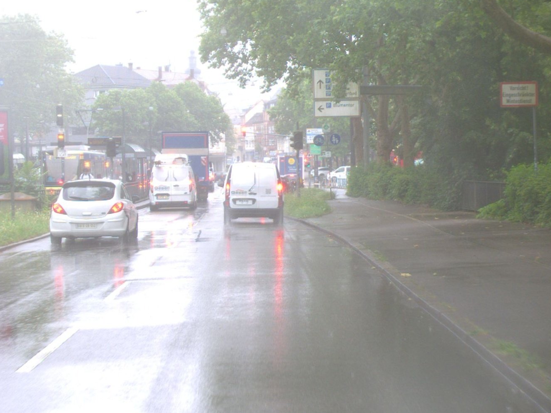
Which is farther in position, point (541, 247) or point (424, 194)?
point (424, 194)

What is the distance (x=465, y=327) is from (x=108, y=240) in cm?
1773

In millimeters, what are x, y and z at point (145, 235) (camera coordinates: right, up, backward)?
(-3018, -681, -33347)

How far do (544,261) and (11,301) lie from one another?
59.2 ft

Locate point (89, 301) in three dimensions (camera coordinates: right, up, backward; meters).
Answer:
(-3.97, -2.01, -30.64)

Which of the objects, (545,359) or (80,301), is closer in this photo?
(545,359)

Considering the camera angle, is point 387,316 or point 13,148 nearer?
point 13,148

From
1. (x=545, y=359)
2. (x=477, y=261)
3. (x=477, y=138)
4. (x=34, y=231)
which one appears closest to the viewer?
(x=545, y=359)

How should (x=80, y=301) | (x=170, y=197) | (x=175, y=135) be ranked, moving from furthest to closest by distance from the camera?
1. (x=175, y=135)
2. (x=170, y=197)
3. (x=80, y=301)

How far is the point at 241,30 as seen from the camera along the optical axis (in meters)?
76.5

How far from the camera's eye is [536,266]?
21.0m

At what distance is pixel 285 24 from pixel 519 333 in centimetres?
3301

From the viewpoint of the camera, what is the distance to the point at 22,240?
100ft

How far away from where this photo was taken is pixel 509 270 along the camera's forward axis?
2019cm

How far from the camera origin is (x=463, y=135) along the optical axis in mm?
45100

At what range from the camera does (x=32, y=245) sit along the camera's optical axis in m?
30.4

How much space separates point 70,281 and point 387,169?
4122cm

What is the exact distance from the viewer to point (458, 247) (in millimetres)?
25130

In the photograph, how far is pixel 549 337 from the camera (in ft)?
40.3

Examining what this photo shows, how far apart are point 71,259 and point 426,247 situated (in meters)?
8.26

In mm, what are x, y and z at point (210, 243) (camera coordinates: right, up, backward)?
(-3538, -2008, -78432)

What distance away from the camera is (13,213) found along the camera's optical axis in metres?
37.8

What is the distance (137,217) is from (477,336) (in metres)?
18.6
